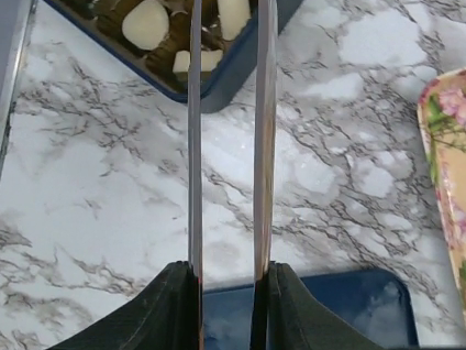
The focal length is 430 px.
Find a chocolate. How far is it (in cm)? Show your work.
Position in the image: (145, 23)
Endpoints: (131, 41), (164, 8)
Size in the image = √((164 - 131)² + (41 - 8)²) = 47 px
True size ≈ 3.3 cm
Depth = focal length · true size / size in the image = 430 · 3.3 / 47 = 30.2 cm
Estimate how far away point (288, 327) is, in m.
0.088
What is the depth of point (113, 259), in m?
0.349
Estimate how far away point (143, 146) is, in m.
0.336
